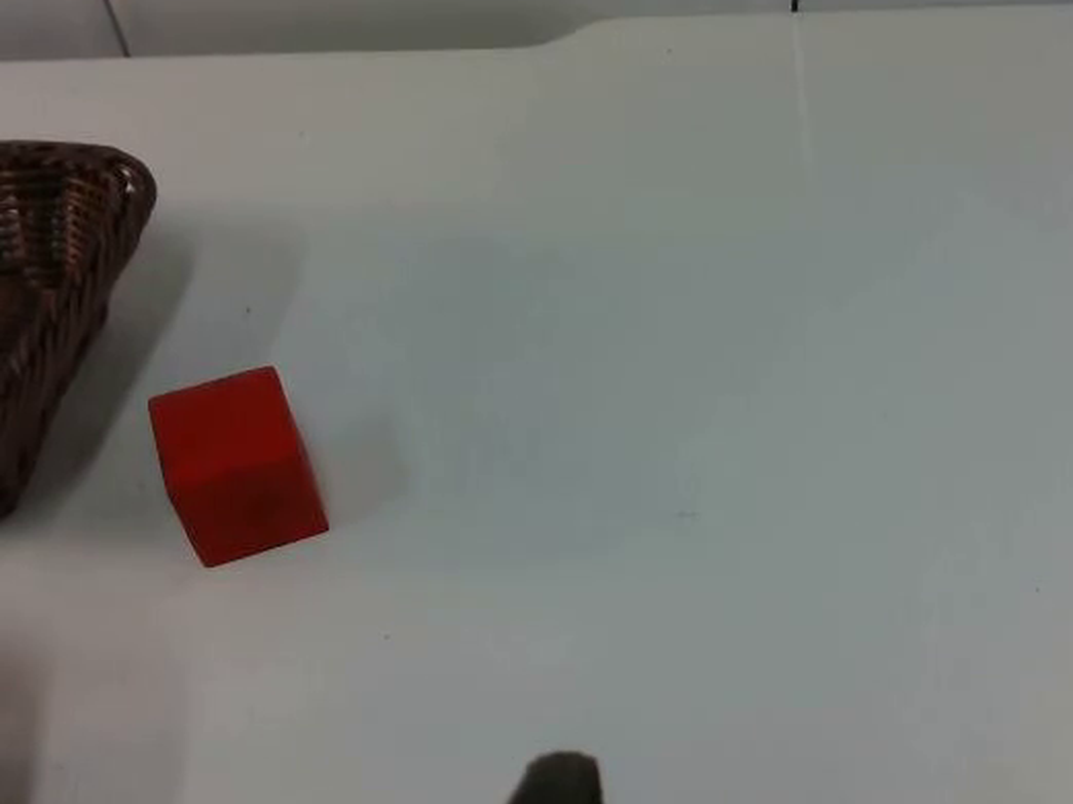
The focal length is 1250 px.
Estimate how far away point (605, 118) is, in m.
0.671
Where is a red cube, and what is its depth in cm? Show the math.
Position in the image: (239, 467)
Endpoints: (209, 380), (261, 551)
Size in pixels = √((261 − 209)² + (551 − 380)²) = 179 px
Physical size ≈ 6.8 cm
Distance = focal length × physical size ÷ size in pixels = 1250 × 6.8 ÷ 179 = 47.5 cm
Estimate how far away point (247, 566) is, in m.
0.486
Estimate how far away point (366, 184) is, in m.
0.640
